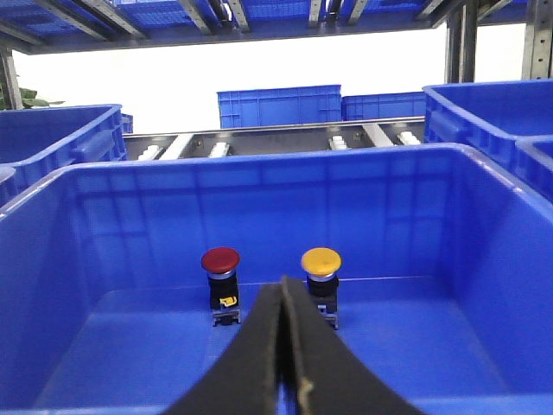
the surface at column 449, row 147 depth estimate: 419 millimetres
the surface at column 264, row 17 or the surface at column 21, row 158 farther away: the surface at column 264, row 17
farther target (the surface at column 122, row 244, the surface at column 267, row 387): the surface at column 122, row 244
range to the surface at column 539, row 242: 296 millimetres
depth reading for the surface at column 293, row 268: 477 millimetres
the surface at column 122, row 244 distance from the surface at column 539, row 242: 391 millimetres
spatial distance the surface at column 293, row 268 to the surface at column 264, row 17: 1346 millimetres
